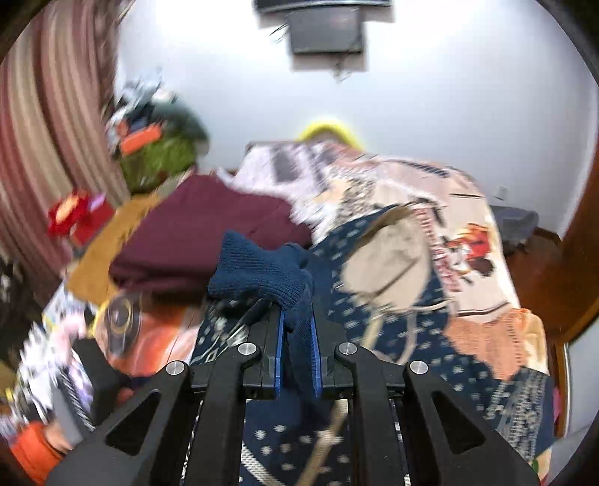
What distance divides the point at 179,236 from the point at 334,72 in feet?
3.964

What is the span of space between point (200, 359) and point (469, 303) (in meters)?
0.450

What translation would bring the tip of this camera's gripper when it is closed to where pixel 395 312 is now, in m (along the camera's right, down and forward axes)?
(0.137, 0.050, 0.151)

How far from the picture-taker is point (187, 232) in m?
0.302

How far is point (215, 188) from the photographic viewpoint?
0.422m

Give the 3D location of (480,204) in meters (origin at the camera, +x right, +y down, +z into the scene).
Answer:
(0.542, -0.125, 0.495)

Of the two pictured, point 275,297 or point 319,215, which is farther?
point 319,215

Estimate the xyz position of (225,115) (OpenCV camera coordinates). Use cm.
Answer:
(-44.2, -88.5, 131.7)

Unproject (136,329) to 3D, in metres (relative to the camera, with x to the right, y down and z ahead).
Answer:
(-0.266, 0.139, 0.312)

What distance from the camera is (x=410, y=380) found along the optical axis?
0.060m

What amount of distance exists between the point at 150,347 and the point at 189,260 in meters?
0.187

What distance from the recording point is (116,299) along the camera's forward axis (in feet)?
1.173

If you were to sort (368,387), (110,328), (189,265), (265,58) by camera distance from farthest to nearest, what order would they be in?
(265,58), (110,328), (189,265), (368,387)

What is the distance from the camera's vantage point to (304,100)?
1.131 metres

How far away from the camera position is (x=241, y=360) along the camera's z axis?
0.232ft

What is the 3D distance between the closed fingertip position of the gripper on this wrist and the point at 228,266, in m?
0.049

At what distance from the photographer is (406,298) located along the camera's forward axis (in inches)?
11.93

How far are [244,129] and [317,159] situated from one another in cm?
99.3

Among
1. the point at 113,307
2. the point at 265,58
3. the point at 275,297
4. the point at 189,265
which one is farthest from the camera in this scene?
the point at 265,58

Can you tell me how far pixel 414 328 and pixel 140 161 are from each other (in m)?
1.617

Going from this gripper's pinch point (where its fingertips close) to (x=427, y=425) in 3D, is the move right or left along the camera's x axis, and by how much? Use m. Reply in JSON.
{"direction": "right", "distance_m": 0.035}

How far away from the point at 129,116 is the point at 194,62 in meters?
0.553

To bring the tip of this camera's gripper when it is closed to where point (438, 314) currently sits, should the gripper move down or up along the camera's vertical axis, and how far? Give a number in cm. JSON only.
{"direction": "down", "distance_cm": 5.5}

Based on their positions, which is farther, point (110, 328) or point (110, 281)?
point (110, 281)

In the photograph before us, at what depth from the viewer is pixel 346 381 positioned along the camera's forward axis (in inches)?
2.56

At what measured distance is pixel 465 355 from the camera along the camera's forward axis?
237 mm
